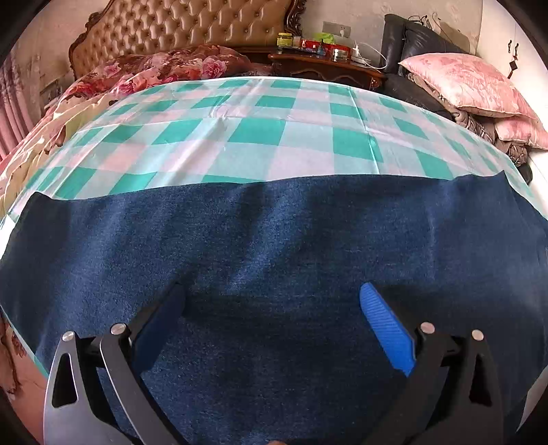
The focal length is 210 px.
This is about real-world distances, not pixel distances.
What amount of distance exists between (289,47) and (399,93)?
667mm

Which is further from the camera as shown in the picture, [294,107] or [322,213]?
[294,107]

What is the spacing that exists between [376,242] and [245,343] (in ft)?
0.34

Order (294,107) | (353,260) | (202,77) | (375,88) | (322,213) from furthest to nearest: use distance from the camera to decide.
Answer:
1. (375,88)
2. (202,77)
3. (294,107)
4. (322,213)
5. (353,260)

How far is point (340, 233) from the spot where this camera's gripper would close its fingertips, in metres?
0.06

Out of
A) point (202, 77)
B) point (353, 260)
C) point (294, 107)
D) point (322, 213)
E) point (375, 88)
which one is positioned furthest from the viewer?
point (375, 88)

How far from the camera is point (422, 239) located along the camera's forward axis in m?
0.13

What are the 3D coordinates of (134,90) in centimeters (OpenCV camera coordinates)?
(-45.9, -44.3, 47.2)

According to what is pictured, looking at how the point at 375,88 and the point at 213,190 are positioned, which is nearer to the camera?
the point at 213,190

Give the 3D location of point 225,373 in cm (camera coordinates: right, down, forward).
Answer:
(-2.4, 7.5, 8.5)

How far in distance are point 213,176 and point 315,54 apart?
111.2 centimetres

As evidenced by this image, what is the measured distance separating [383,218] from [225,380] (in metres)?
0.15

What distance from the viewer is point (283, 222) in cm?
14.3

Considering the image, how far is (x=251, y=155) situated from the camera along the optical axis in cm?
19.9

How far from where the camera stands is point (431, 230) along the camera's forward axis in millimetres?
137

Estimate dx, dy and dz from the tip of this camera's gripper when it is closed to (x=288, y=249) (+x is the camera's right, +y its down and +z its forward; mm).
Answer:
(9, -20, 1)

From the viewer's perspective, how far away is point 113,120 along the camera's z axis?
287 millimetres

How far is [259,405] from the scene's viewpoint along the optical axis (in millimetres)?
74

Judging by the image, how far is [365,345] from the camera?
92 mm

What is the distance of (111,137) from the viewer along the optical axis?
0.24 metres

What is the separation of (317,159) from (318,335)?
0.520ft

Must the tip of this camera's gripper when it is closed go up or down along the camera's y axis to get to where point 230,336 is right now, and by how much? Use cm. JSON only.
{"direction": "down", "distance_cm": 2.4}

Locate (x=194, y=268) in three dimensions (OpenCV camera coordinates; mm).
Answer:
(-49, 27, 122)

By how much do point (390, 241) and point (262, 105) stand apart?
0.26 metres

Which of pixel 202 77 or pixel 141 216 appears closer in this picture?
pixel 141 216

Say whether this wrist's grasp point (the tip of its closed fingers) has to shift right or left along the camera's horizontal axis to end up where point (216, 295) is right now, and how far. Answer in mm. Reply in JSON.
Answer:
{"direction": "left", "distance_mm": 32}

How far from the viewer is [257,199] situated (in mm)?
155
